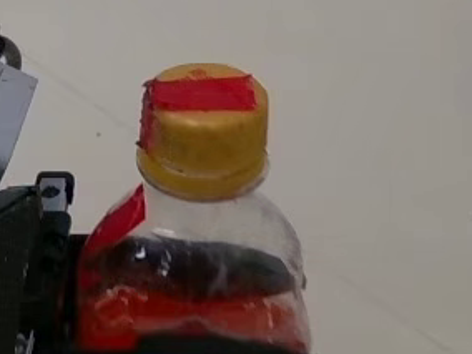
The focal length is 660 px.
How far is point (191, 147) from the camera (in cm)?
14.7
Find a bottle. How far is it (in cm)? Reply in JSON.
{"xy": [195, 255], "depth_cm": 16.7}
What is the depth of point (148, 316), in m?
0.168
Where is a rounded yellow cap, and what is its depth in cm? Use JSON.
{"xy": [203, 142], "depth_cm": 14.6}
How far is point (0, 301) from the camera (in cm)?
8.4
